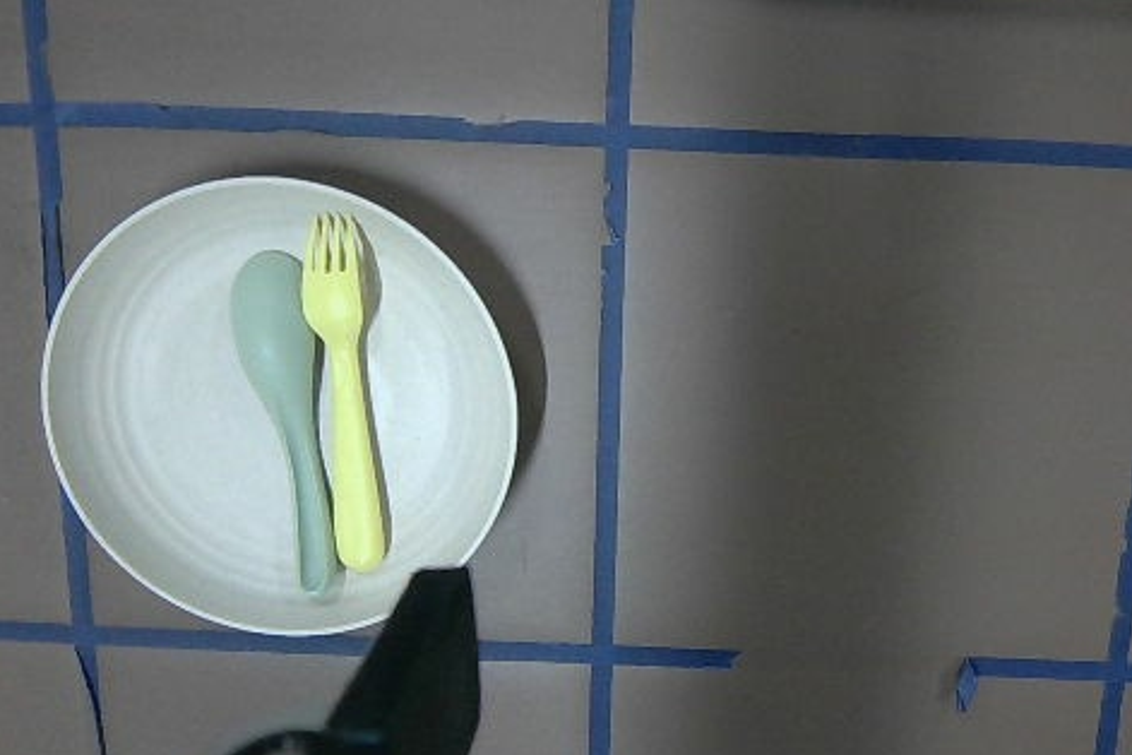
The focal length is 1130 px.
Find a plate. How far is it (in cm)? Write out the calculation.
Position in the image: (162, 438)
Endpoints: (92, 530), (462, 275)
Span in pixels = √((462 - 92)² + (530 - 275)²) = 449 px
True span ≈ 19.6 cm
Depth = focal length × true span / span in pixels = 1130 × 19.6 / 449 = 49.3 cm
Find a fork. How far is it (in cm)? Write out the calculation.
Position in the image: (332, 265)
Endpoints: (327, 214), (354, 569)
Span in pixels = √((354 - 327)² + (569 - 214)²) = 356 px
True span ≈ 15.3 cm
Depth = focal length × true span / span in pixels = 1130 × 15.3 / 356 = 48.6 cm
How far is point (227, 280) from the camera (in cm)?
47.4
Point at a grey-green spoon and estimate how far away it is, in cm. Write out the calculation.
Position in the image: (272, 337)
Endpoints: (258, 253), (324, 586)
Span in pixels = √((324 - 258)² + (586 - 253)²) = 339 px
True span ≈ 14.6 cm
Depth = focal length × true span / span in pixels = 1130 × 14.6 / 339 = 48.7 cm
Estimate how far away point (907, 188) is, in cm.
46.9
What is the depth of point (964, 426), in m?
0.492
